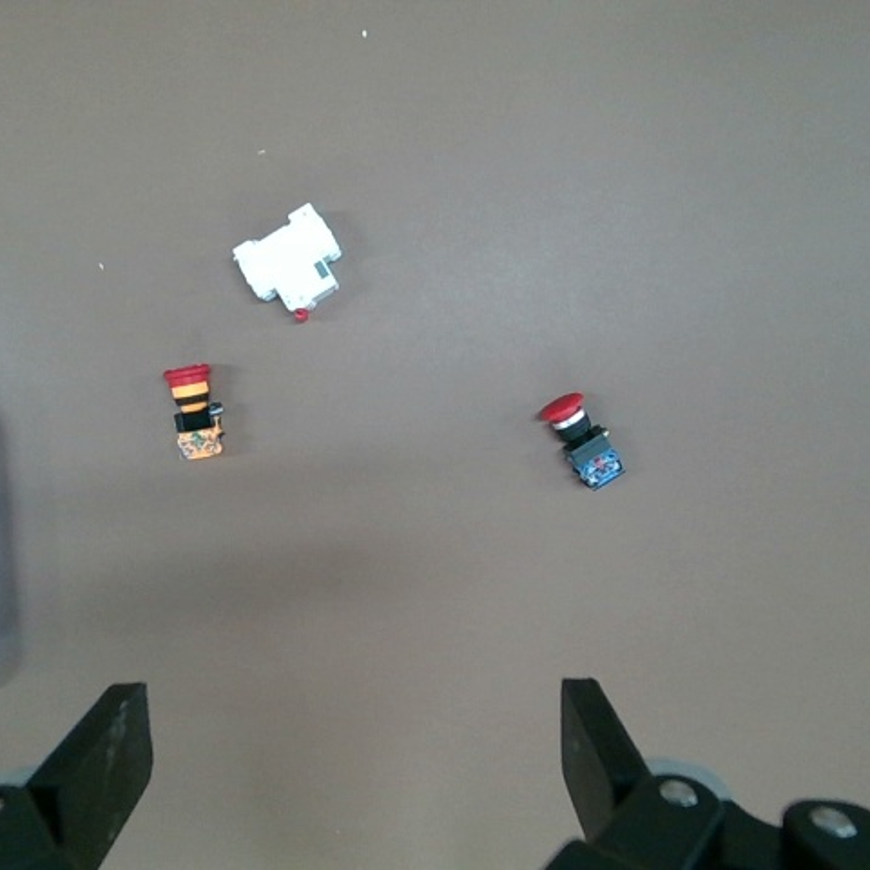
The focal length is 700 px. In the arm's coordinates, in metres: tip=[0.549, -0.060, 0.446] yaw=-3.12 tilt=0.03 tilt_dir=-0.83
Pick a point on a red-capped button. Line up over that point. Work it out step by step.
Red-capped button: at (568, 406)
Where the gripper would land: (395, 459)
Gap right in the picture ≈ 0.144 m
Gap up in the picture ≈ 0.045 m
Picture right, in the arm's axes = (cos(yaw), sin(yaw)) = (cos(-3.12), sin(-3.12)) = (-1.000, -0.022)
Picture up, in the arm's axes = (-sin(yaw), cos(yaw)) = (0.022, -1.000)
Move = gap right × picture right + gap up × picture up = 0.144 × (-1.000, -0.022) + 0.045 × (0.022, -1.000) = (-0.143, -0.048) m
Target = tip + move = (0.549, -0.060) + (-0.143, -0.048) = (0.406, -0.108) m
Length of the move = √((-0.143)² + (-0.048)²) = 0.151 m
Lined up to begin with (within 0.02 m)? 0.151 ≥ 0.02, so no
